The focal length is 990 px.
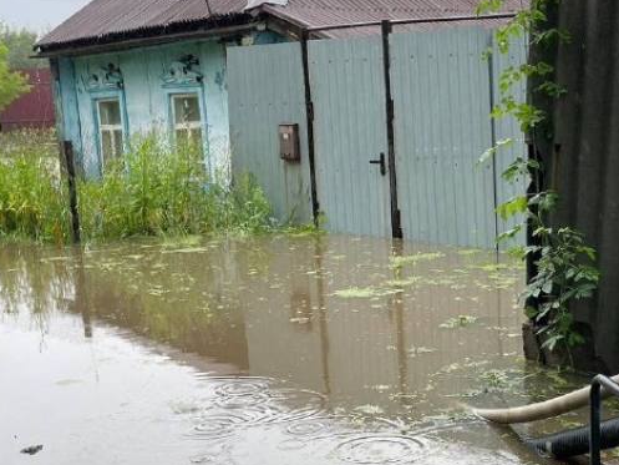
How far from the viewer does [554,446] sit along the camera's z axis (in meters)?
4.61

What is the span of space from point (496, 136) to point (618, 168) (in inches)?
165

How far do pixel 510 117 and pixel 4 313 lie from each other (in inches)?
196

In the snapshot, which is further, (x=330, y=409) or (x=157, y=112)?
(x=157, y=112)

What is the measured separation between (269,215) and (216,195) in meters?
0.76

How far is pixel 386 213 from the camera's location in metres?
11.1

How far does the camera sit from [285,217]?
12490mm

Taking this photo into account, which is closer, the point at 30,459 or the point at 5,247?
the point at 30,459

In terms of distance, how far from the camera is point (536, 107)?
19.2 ft

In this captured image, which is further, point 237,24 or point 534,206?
point 237,24

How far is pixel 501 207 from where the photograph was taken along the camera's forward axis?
590 centimetres

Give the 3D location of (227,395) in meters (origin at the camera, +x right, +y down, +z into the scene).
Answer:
(-0.50, 0.99, 6.00)

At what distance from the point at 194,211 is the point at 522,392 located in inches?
292

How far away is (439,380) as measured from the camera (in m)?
5.99

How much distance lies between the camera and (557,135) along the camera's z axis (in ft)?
19.1

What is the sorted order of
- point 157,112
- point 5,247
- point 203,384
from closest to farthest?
point 203,384 → point 5,247 → point 157,112

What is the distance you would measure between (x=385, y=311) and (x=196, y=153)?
5.76m

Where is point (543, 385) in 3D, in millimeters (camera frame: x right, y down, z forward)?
(1362, 891, 5740)

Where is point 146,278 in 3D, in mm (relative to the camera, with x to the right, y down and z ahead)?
(-1609, 456, 9821)

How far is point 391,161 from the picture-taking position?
35.8 ft

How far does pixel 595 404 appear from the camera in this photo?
3.68 m

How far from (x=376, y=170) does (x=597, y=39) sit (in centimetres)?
570

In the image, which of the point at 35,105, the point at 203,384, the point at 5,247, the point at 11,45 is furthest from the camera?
the point at 11,45
